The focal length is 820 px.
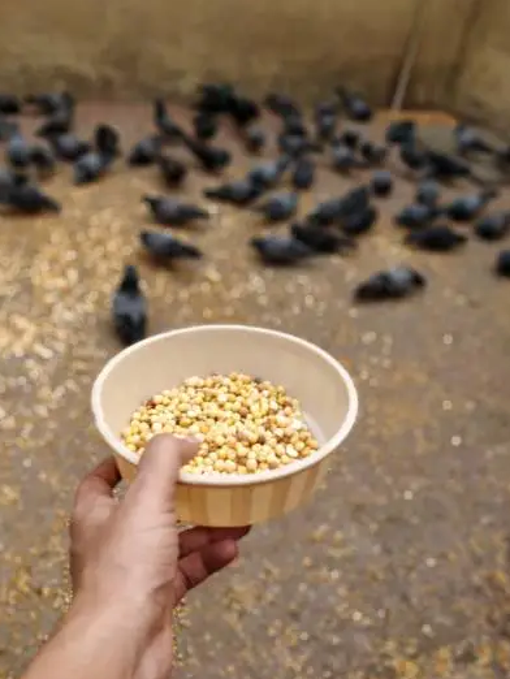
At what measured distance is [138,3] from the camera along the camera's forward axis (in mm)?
4341

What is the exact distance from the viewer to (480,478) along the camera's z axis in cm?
211

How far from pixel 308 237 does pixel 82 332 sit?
0.99 meters

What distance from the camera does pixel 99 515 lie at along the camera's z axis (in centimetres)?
115

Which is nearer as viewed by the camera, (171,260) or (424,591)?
(424,591)

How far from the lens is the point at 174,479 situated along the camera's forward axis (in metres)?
1.06

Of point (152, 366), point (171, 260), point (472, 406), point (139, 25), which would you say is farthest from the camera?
point (139, 25)

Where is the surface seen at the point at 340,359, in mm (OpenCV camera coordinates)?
(266, 63, 2555)

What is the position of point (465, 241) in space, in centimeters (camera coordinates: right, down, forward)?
(87, -41, 337)

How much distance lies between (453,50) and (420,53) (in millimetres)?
221

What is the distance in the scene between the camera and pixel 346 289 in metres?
2.94

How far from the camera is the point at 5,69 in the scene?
4.35m

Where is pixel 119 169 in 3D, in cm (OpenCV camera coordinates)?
(-61, -77, 370)

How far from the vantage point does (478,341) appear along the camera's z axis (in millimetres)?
2720

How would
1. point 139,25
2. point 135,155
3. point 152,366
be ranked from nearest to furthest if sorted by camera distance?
point 152,366, point 135,155, point 139,25

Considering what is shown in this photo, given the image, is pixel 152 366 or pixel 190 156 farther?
pixel 190 156

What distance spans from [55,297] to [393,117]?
2974 mm

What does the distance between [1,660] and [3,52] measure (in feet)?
11.7

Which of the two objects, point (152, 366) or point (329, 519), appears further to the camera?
point (329, 519)

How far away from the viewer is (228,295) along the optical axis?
9.28 ft

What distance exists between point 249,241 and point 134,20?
74.3 inches

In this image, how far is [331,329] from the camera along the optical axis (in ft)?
8.84

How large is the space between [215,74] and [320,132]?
816 millimetres
